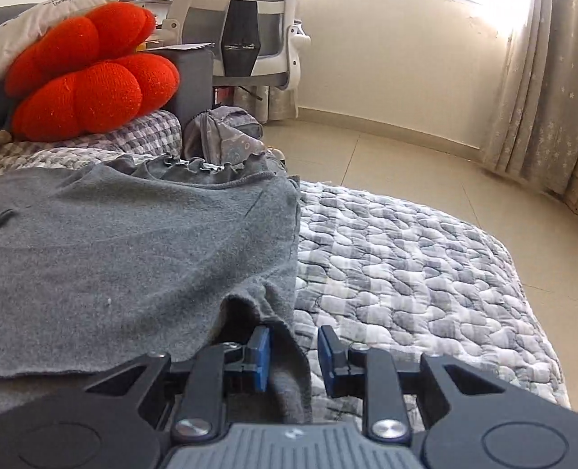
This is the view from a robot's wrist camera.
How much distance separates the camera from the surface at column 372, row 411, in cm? 6.0 centimetres
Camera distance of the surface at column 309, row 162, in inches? 60.1 inches
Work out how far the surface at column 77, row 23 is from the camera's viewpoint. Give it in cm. 42.7 centimetres
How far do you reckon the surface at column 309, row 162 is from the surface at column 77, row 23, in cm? 119.9 centimetres
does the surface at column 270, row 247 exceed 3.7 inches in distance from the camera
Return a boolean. true
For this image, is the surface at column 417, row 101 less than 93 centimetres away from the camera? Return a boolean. false
